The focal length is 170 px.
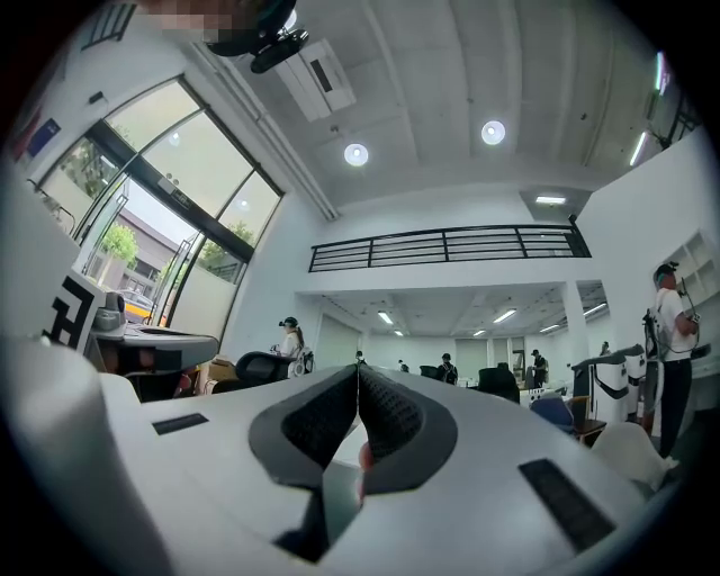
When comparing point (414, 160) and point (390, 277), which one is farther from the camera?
point (414, 160)

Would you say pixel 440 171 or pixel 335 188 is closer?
pixel 440 171

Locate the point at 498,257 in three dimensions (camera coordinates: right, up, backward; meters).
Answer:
(2.447, 0.484, -2.520)

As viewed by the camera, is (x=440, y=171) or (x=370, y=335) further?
(x=370, y=335)

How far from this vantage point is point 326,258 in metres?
3.888

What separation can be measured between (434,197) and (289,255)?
11.704 feet

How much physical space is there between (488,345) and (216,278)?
8.650 meters

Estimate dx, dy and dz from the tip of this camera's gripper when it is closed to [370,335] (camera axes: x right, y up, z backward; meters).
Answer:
(0.423, -2.302, -7.422)

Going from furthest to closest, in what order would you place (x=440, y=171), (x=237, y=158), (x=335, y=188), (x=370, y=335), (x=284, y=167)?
1. (x=370, y=335)
2. (x=335, y=188)
3. (x=440, y=171)
4. (x=284, y=167)
5. (x=237, y=158)

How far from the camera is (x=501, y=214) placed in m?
2.817

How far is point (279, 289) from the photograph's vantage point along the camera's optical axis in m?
3.157

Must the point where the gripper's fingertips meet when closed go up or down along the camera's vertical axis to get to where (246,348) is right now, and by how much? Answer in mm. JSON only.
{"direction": "down", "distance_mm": 1006}

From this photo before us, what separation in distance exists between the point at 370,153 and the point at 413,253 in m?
2.923

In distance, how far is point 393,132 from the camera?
315.1 centimetres

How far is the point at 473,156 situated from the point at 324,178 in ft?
13.562

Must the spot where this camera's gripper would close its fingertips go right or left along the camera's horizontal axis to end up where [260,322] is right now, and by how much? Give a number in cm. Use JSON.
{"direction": "left", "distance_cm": 177.6}

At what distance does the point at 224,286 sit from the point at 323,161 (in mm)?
3964

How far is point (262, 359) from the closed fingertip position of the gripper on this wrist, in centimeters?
80.7

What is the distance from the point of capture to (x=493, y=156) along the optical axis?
3.110 meters

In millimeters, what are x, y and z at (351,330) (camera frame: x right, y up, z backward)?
(-379, -1745, -6286)

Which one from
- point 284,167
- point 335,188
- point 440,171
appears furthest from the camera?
point 335,188

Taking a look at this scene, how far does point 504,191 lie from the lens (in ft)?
9.697

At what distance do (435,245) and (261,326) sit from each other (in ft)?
11.540

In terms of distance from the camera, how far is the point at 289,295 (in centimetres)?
339.8

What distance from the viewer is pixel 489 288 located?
2309 mm

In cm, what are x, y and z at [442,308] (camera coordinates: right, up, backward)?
(201.6, -61.2, -395.6)

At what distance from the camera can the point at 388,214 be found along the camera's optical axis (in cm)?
386.8
